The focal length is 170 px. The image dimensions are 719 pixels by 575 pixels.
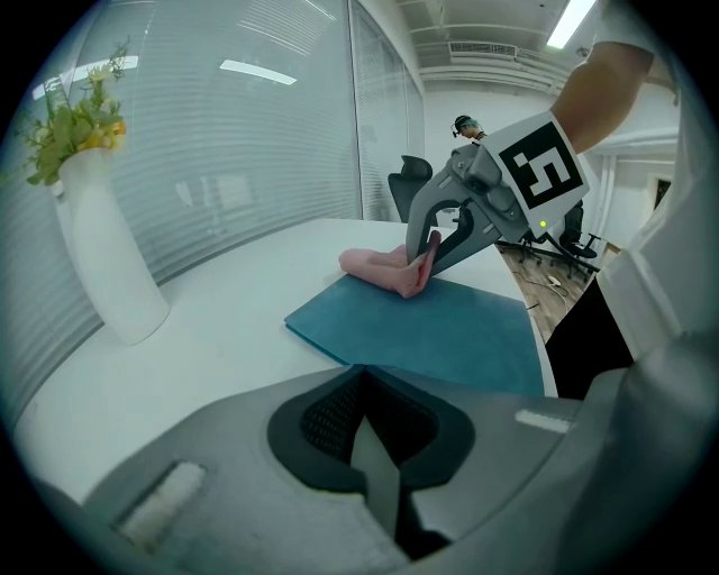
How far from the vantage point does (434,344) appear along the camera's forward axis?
5.41 inches

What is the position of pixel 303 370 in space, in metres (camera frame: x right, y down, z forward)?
(-0.048, 0.071, 0.128)

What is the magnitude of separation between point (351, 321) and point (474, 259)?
26.8 cm

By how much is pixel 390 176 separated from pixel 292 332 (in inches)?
52.22

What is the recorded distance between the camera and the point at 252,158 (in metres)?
0.39

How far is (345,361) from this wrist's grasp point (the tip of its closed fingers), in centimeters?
3.1

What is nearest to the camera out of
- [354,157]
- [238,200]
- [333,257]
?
[333,257]

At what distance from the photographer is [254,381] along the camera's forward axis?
0.12 meters

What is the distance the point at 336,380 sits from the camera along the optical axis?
8.7 centimetres

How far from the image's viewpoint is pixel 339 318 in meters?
0.17

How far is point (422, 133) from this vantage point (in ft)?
6.59

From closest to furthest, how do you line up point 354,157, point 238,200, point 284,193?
point 238,200
point 284,193
point 354,157

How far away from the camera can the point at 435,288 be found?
20.6cm

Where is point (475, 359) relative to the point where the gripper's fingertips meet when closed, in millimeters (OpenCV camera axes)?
(87, 10, 10)

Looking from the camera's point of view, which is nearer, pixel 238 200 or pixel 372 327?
pixel 372 327

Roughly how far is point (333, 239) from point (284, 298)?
244mm

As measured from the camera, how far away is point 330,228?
52.1 cm

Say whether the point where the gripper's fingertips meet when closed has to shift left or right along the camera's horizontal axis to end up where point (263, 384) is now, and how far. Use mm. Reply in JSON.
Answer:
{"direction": "left", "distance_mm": 87}

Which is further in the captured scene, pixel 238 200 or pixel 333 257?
pixel 238 200

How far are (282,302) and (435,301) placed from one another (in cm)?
18.7

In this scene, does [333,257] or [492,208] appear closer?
[492,208]

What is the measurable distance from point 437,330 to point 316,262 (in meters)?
0.24

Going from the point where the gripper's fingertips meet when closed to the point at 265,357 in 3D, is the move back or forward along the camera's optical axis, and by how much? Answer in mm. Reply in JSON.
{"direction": "forward", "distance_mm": 26}

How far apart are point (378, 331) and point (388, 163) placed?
4.731 ft

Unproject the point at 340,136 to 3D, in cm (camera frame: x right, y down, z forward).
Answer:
(-10.1, -72.2, 67.0)

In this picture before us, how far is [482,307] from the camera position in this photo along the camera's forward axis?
169mm

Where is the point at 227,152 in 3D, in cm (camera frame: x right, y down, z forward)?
(-36.6, -36.1, 31.8)
